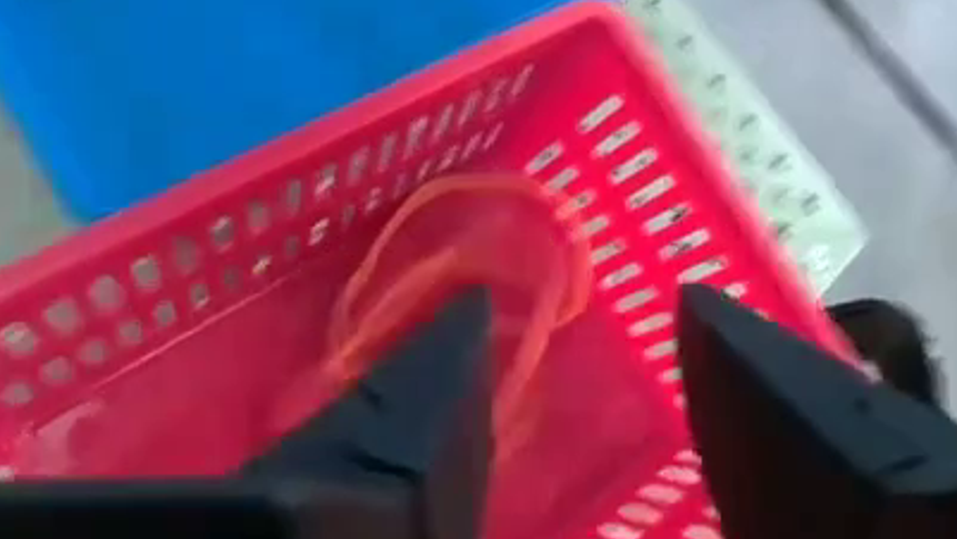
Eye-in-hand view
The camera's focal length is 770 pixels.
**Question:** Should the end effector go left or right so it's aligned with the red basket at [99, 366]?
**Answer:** From the hand's current position, the red basket is to the left.

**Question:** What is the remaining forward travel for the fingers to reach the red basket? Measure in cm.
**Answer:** Ignoring sideways offset, the red basket is ahead of the fingertips along the gripper's axis by 3.1 centimeters.

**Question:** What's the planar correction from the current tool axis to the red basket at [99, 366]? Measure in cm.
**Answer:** Aligning the claw with the red basket at [99, 366] in the gripper's frame takes 9.4 centimeters to the left and 3.1 centimeters down.

